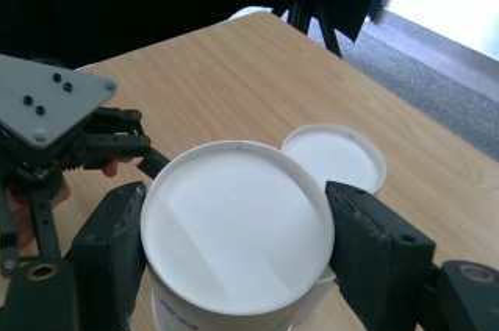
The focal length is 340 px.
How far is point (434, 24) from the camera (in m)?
1.589
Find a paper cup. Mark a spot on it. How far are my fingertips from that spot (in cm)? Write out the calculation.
Where the fingertips would meet: pixel (231, 206), depth ≈ 11.2 cm
Paper cup: pixel (238, 222), depth ≈ 8.7 cm
Forward = object depth - fingertip depth = 8.7 - 11.2 = -2.5 cm
Right of the fingertips ≈ 0.0 cm
Down from the fingertips ≈ 0.3 cm
Distance = √(forward² + right² + down²) = √((-2.5)² + 0.0² + 0.3²) = 2.5 cm
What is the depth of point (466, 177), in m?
0.387
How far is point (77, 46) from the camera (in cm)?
126.6
